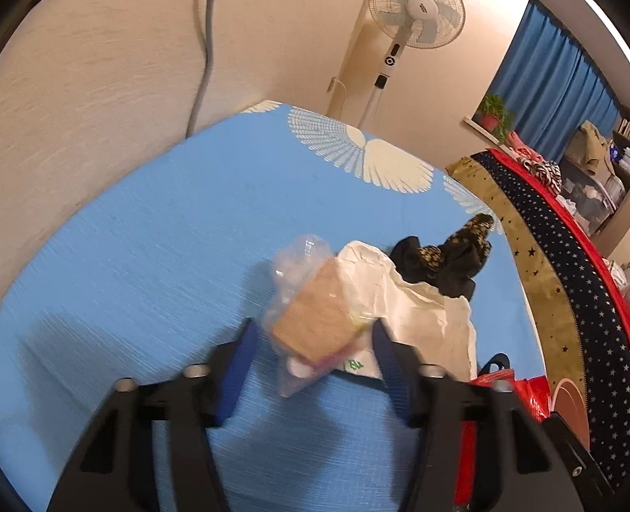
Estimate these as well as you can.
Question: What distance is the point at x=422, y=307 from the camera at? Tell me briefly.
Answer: About 170 millimeters.

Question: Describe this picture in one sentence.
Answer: A two-fingered black gripper reaches over a blue surface holding a few small items, including a tan item in clear plastic and a dark scrunched cloth, with a fan and a blue curtain in the background.

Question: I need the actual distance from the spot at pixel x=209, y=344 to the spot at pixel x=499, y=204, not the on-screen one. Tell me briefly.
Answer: 871 millimeters or so.

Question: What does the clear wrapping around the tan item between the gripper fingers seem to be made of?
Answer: Thin transparent plastic

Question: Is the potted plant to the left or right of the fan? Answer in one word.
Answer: Right

